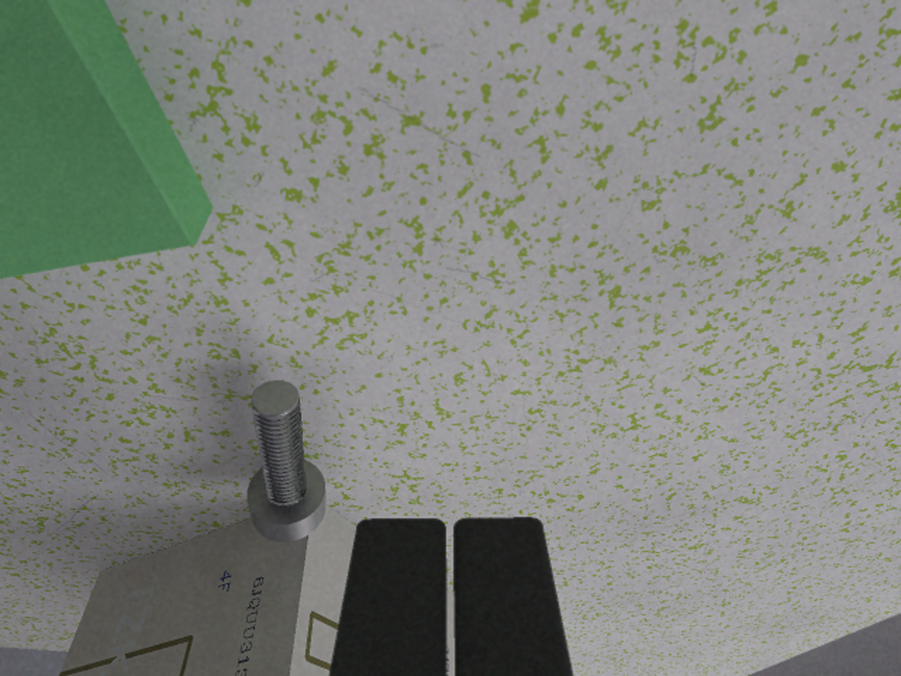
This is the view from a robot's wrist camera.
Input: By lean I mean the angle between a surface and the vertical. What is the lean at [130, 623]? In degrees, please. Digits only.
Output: 0
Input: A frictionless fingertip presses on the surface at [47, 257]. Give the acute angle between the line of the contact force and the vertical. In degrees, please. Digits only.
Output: 0
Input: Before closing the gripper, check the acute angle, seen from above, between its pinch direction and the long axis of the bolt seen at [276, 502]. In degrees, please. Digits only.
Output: 82
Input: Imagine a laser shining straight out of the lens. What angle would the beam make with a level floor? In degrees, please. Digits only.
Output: 46
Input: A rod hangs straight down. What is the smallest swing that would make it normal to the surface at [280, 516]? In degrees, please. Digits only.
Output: 90
